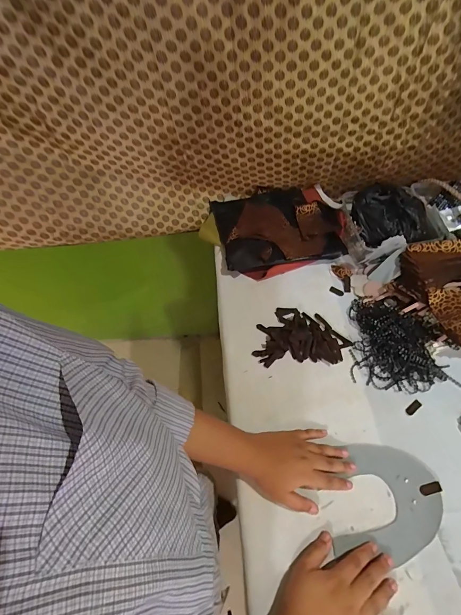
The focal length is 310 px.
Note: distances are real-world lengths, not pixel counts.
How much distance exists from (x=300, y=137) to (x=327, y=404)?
0.487 m

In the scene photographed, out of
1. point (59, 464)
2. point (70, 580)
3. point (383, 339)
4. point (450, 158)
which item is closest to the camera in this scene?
point (70, 580)

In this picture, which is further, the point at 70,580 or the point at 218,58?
the point at 218,58

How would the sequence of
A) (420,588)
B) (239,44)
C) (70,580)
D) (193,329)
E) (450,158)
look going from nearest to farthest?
(70,580) < (420,588) < (239,44) < (450,158) < (193,329)

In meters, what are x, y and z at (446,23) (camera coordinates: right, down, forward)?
(0.310, -0.408, 0.439)

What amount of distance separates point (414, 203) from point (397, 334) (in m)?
0.276

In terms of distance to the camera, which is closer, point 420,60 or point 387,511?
point 387,511

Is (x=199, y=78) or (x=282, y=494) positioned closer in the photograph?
(x=282, y=494)

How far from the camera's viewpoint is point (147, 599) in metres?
0.159

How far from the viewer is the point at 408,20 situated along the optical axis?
43.1cm

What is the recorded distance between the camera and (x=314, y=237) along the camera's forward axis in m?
0.627

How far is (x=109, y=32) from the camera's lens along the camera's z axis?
42.4cm

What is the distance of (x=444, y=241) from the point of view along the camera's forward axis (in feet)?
1.813

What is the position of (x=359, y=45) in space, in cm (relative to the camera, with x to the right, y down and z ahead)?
(19.1, -38.9, 45.4)

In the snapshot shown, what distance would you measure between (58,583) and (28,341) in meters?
0.119

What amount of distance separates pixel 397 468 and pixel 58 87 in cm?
79.0

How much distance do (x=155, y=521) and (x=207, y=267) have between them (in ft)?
2.866

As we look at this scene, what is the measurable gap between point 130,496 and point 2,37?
63.4 cm

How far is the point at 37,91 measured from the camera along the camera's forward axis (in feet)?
1.648

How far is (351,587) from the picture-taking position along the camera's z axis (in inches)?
13.54

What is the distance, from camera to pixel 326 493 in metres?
0.421

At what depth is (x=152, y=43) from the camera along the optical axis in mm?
422

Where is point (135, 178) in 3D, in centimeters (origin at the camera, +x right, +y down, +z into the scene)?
(-20.8, -28.2, 66.5)
